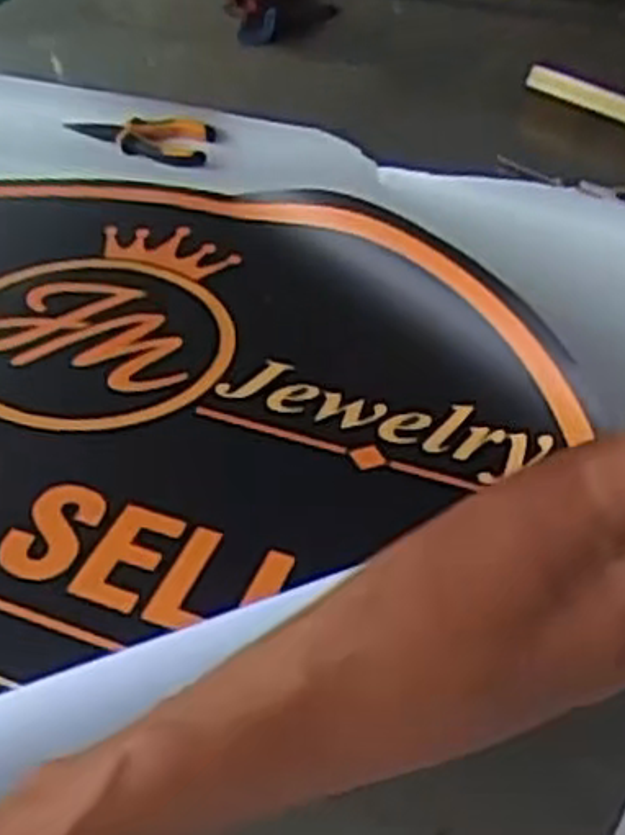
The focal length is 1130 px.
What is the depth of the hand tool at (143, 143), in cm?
117.8
